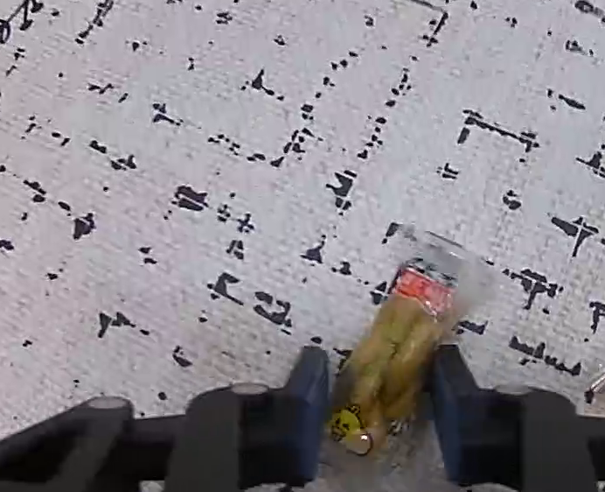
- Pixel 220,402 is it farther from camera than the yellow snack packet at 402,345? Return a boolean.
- false
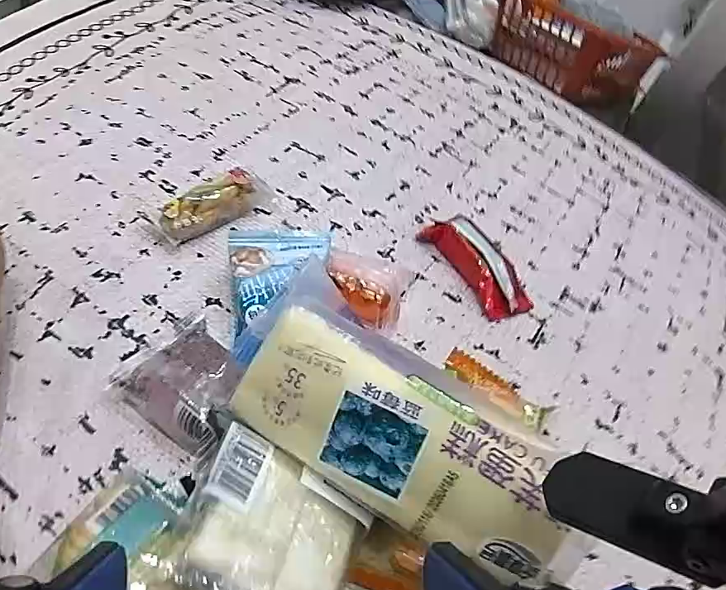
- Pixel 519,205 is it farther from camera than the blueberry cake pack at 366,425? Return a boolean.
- true
